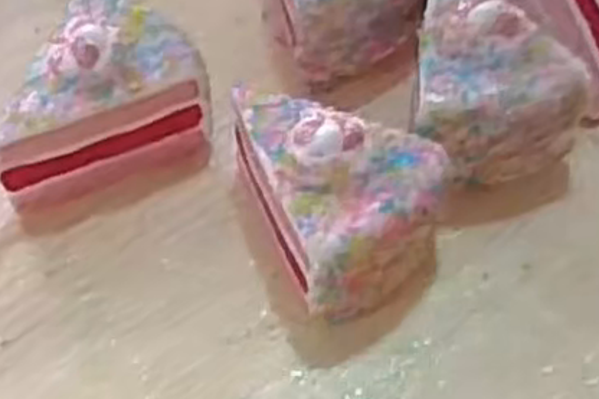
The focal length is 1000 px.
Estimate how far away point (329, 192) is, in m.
0.34
